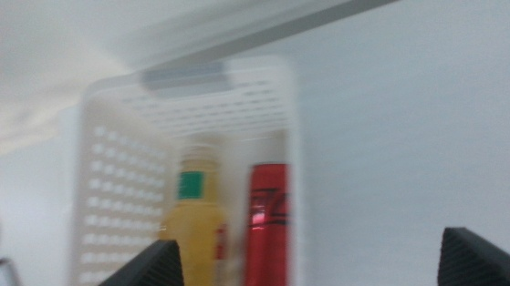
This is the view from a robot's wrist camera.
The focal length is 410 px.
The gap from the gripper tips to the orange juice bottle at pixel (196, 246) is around 26.8 cm.
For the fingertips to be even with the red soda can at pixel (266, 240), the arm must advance 21.8 cm.
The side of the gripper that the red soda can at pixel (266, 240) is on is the left.
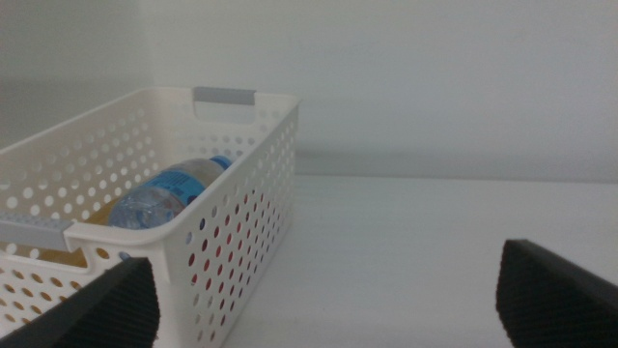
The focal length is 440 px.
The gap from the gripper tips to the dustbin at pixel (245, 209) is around 21.0 cm.
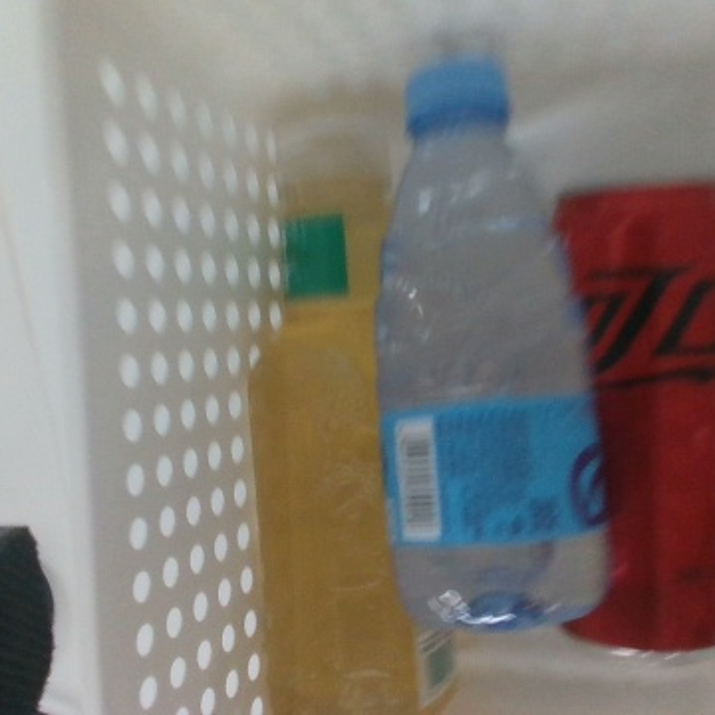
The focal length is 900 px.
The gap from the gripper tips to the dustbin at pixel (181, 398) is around 16.5 cm.
